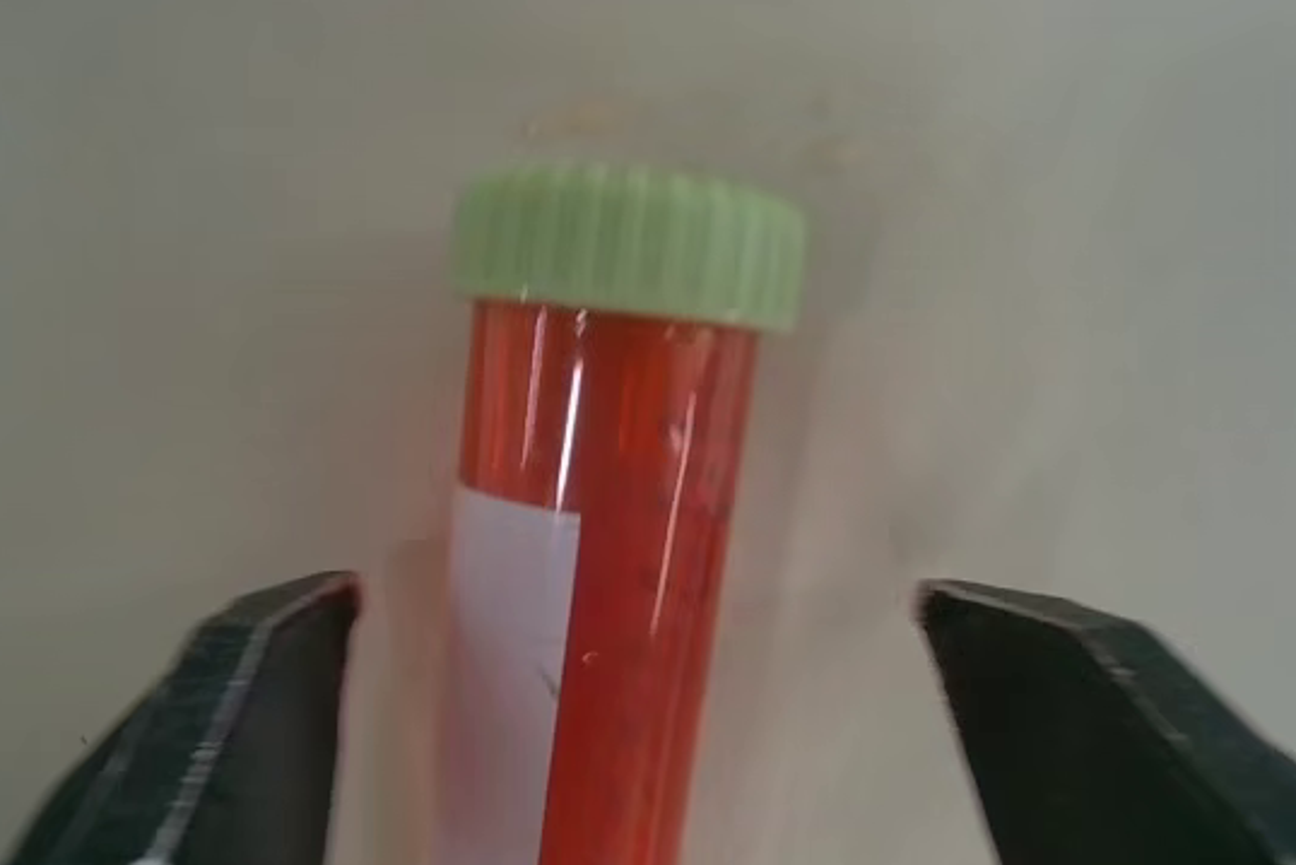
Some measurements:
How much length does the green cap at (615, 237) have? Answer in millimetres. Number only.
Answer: 35
